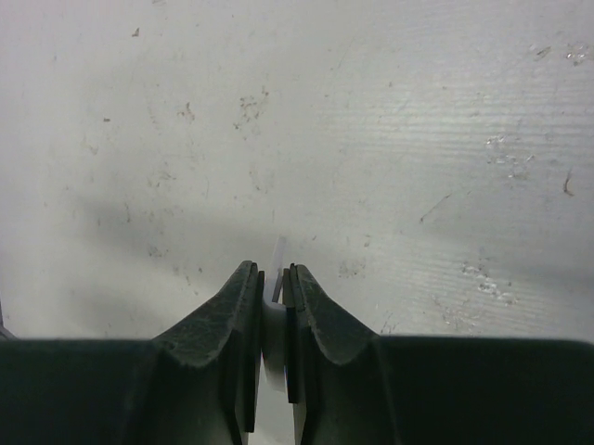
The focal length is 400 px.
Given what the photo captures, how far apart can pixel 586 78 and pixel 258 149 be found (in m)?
0.182

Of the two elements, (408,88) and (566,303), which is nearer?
(566,303)

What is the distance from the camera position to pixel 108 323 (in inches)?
17.48

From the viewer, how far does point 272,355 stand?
0.123m

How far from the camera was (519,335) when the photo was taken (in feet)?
0.642

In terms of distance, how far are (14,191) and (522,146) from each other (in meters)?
0.637

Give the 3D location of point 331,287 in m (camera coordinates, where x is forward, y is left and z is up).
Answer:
(0.256, -0.022, -0.041)

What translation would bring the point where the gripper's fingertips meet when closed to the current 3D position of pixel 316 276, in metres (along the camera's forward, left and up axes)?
(0.113, -0.022, -0.017)

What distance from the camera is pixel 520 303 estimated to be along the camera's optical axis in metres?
0.194

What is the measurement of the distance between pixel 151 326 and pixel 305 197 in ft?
0.755

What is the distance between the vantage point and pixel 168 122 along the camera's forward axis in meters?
0.331

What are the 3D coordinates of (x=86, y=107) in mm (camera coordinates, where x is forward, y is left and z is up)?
(407, 218, 120)

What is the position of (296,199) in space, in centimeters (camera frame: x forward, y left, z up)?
(26.4, 0.1, 1.5)

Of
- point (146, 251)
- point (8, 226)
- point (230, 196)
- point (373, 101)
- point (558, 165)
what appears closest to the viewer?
point (558, 165)

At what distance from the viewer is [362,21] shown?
0.221 metres

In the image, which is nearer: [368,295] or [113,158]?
[368,295]

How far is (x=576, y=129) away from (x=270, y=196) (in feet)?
0.566

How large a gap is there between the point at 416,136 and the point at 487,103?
0.119 feet

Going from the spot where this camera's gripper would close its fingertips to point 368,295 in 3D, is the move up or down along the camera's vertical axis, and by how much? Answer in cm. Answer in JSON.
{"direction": "down", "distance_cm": 2.5}

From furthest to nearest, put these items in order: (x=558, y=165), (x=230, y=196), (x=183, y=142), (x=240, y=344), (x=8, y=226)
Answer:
(x=8, y=226) → (x=183, y=142) → (x=230, y=196) → (x=558, y=165) → (x=240, y=344)

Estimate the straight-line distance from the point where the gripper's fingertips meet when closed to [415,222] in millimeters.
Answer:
102

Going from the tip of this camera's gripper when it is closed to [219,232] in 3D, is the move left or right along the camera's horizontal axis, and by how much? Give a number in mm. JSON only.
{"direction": "left", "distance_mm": 51}

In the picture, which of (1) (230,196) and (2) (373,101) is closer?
(2) (373,101)

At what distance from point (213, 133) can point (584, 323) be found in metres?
0.250

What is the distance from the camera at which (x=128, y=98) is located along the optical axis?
1.181 feet

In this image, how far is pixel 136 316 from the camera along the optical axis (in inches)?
15.86

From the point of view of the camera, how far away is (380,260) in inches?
9.20
